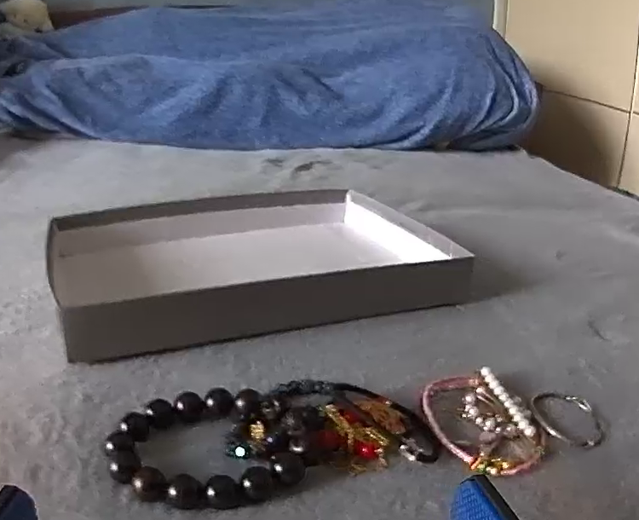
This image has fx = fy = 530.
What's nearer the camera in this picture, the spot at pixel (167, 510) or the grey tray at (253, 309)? The spot at pixel (167, 510)
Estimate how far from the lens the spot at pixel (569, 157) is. 174 cm
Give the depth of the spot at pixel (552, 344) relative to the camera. 35 cm
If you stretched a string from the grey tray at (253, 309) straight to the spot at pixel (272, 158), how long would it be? 59 cm
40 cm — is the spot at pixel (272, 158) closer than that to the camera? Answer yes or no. No
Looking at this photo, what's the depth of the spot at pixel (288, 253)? 45 cm
